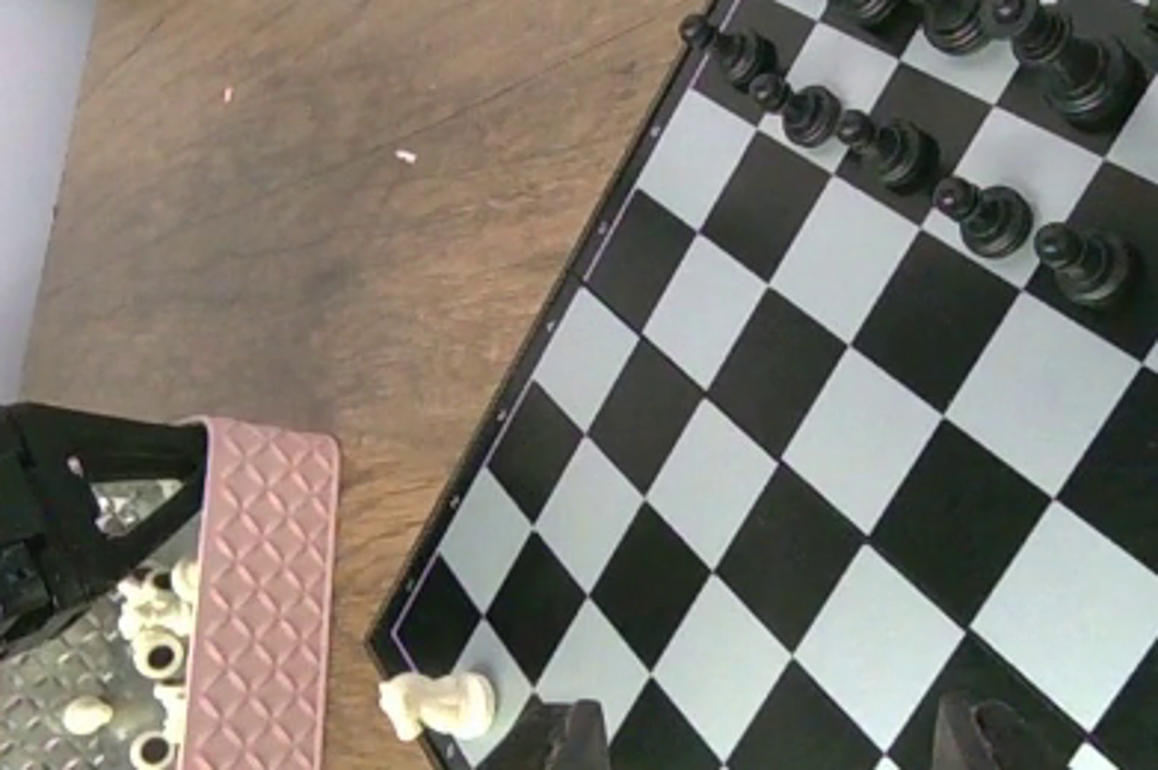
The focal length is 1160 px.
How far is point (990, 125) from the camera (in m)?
0.257
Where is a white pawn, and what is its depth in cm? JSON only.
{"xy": [454, 709], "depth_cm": 31.7}
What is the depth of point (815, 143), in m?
0.289
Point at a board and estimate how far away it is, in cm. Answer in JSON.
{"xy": [810, 472], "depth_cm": 27.0}
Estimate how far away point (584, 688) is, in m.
0.301
